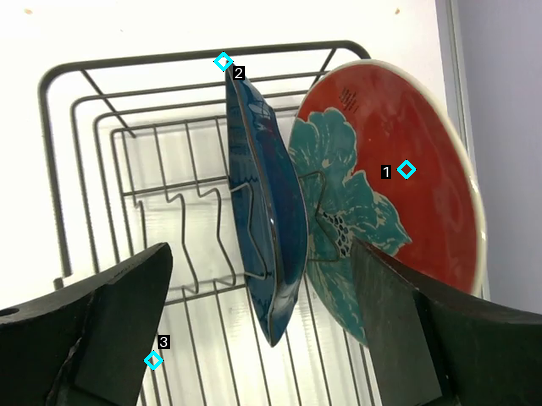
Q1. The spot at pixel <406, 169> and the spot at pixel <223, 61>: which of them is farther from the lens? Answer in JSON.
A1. {"answer": "spot at pixel <223, 61>"}

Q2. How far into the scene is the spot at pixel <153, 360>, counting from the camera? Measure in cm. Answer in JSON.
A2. {"answer_cm": 32.6}

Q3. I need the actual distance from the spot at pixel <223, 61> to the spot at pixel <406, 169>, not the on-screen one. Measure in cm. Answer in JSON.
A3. {"answer_cm": 24.3}

